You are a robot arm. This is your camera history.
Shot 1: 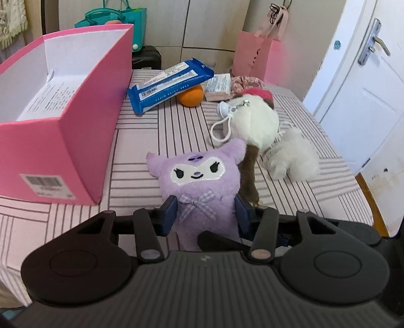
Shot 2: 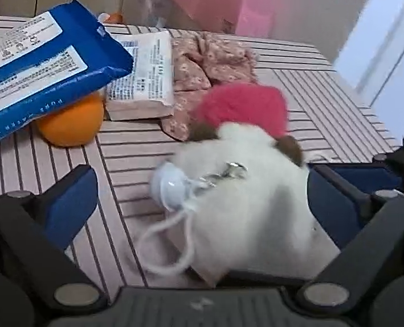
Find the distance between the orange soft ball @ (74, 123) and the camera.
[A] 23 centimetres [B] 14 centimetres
[A] 23 centimetres
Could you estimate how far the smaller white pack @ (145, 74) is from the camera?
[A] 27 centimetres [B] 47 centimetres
[A] 27 centimetres
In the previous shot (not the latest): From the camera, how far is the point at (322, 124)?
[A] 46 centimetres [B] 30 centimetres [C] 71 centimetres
[C] 71 centimetres
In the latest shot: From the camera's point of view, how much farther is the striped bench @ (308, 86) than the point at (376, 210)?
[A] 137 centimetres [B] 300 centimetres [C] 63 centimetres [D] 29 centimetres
[D] 29 centimetres
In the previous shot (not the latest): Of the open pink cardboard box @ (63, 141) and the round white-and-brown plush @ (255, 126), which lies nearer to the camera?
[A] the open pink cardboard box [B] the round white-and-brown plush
[A] the open pink cardboard box
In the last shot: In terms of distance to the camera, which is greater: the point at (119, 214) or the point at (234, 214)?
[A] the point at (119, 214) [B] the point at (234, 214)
[A] the point at (119, 214)
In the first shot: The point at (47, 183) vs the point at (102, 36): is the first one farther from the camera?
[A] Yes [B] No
[B] No
